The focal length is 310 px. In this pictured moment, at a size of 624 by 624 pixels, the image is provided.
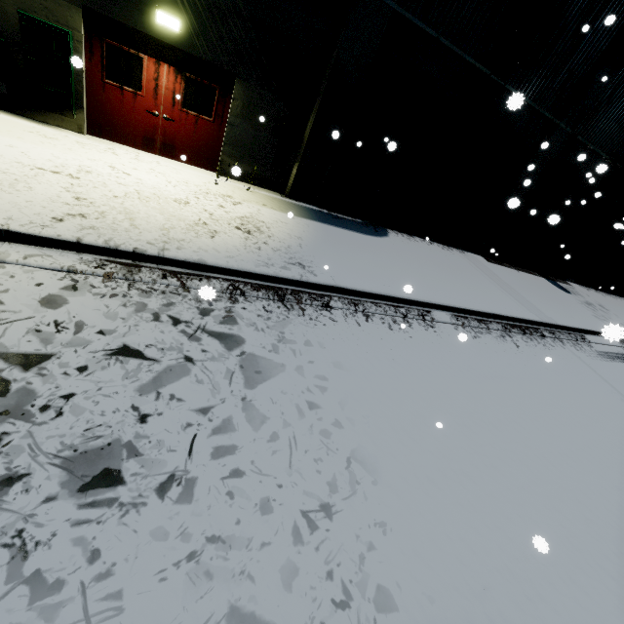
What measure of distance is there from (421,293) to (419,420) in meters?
3.73

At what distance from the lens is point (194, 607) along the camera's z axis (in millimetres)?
2211

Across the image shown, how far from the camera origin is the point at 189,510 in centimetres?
265

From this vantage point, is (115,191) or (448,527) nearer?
(448,527)

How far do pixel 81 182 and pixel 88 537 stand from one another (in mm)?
5722

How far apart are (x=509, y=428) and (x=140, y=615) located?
17.9ft

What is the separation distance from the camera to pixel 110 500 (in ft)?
8.21

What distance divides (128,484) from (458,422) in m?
4.43

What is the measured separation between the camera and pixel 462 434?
15.3ft

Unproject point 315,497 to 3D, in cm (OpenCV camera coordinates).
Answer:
(3, 186, 312)

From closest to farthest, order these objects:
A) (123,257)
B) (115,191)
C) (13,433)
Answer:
(13,433) → (123,257) → (115,191)

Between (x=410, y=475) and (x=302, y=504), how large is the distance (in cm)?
148

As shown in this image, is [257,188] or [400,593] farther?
[257,188]

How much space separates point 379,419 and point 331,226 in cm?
612

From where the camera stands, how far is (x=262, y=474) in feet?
10.2

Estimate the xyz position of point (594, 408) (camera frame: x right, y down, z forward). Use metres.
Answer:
(6.32, 2.15, 6.98)

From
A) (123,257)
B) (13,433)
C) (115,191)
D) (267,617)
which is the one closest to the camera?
(267,617)

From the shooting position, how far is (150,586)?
2.21m

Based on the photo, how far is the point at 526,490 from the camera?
4.27 meters

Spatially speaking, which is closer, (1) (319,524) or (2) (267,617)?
(2) (267,617)

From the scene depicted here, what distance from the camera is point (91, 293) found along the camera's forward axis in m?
4.05

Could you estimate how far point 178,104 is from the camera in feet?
24.6

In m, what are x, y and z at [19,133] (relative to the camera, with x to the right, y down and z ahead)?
(-5.76, -3.52, 6.14)
